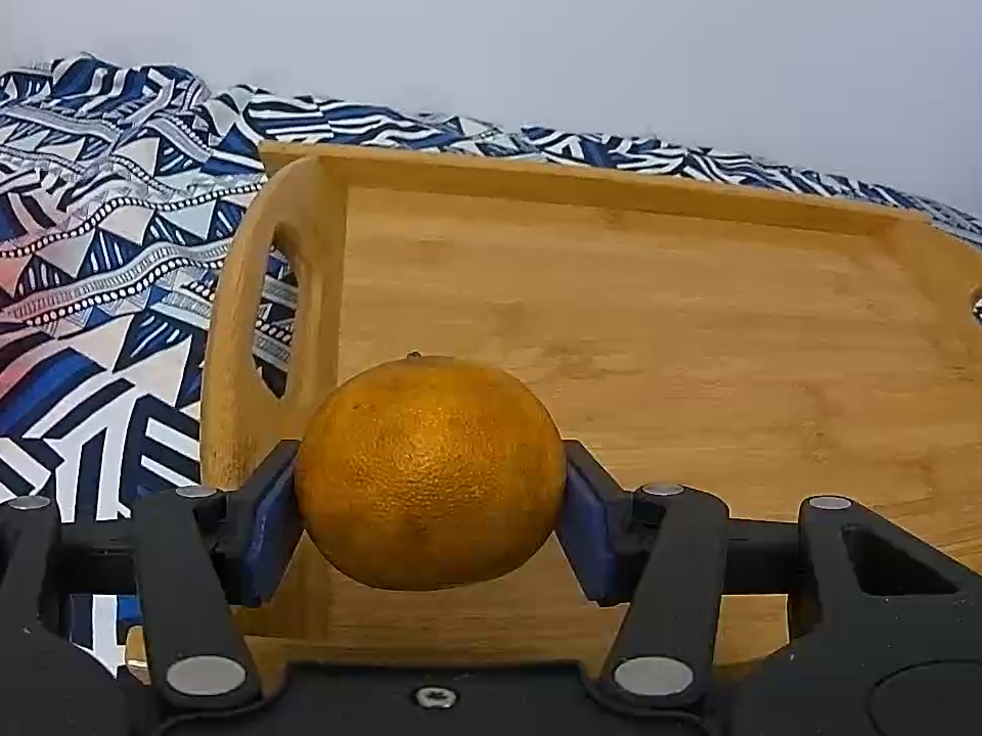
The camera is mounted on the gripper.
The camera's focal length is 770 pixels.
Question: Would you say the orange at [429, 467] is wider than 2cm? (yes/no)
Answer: yes

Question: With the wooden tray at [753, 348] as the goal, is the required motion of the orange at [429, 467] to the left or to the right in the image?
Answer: right

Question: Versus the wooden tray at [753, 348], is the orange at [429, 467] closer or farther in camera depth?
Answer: closer

